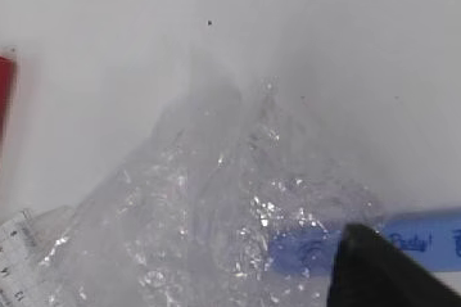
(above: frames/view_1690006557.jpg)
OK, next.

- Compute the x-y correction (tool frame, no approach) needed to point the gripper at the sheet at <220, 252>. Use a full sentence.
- The lateral and vertical move bringing the gripper in line with the sheet at <220, 252> is 2.4 cm right and 6.1 cm down.
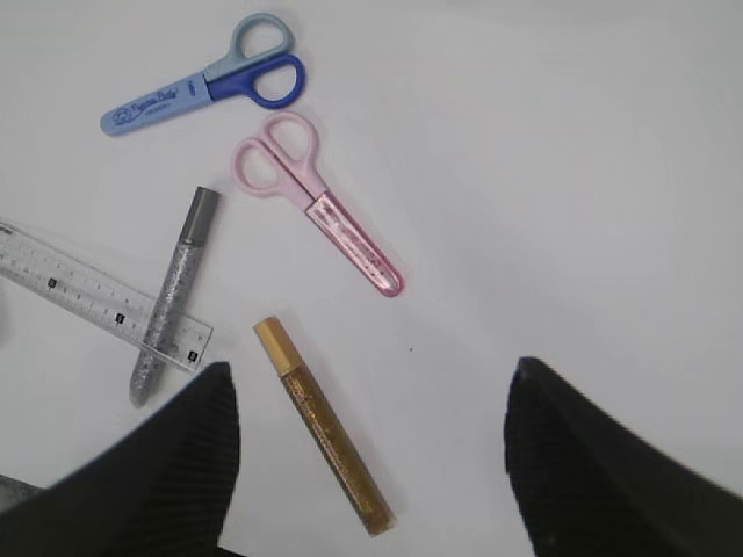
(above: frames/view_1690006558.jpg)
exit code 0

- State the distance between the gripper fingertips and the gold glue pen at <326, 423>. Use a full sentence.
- The gap from the gripper tips to the gold glue pen at <326, 423> is around 19.8 cm.
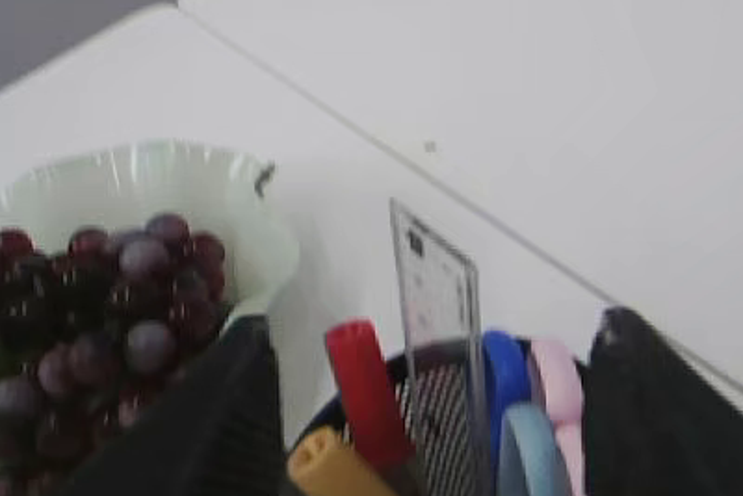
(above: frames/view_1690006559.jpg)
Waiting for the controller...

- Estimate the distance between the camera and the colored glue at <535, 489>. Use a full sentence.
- From where the picture was taken, the colored glue at <535, 489> is about 16.2 cm away.
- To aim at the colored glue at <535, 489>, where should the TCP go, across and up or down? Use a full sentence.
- You point straight at the colored glue at <535, 489> after moving 2.0 cm right and 4.9 cm down.
